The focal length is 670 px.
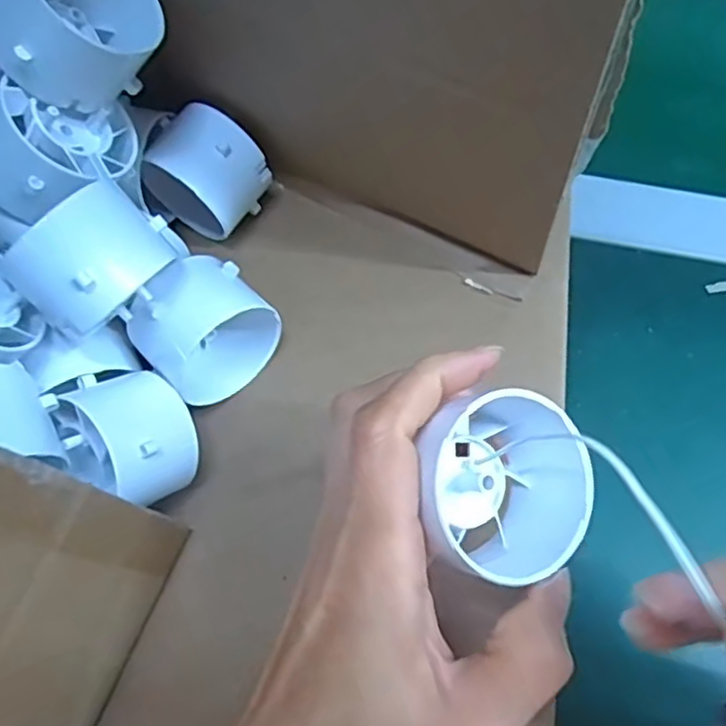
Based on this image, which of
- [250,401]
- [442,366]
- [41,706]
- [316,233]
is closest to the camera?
[442,366]

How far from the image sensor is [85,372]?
25.0 centimetres

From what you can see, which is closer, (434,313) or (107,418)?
(107,418)

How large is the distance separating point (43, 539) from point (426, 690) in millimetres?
104

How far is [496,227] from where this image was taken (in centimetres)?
29.2

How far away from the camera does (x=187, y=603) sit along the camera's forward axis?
9.97 inches

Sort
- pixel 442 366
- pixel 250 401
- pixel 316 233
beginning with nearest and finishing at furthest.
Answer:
pixel 442 366 → pixel 250 401 → pixel 316 233

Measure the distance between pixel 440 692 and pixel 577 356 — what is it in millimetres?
199

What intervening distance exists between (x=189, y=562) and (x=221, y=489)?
0.098 feet

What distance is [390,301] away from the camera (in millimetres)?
293

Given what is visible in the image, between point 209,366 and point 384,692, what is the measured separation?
0.155 metres

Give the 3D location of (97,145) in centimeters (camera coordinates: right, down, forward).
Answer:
(-9.9, -8.1, 25.1)

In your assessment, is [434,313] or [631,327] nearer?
[434,313]

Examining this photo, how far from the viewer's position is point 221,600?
25.4cm

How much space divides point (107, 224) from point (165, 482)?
0.301 ft

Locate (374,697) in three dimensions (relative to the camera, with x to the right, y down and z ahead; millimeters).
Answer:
(3, 78, 157)

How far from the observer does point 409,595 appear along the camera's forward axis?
16.0 cm

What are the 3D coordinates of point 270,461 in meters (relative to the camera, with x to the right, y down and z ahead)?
(-0.038, 0.040, 0.275)

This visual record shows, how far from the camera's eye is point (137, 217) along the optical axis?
232 mm

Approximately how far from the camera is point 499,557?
0.196 meters

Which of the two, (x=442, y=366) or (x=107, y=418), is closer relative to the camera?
(x=442, y=366)

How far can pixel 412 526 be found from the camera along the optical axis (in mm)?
166

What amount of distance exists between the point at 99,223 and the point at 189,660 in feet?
0.519
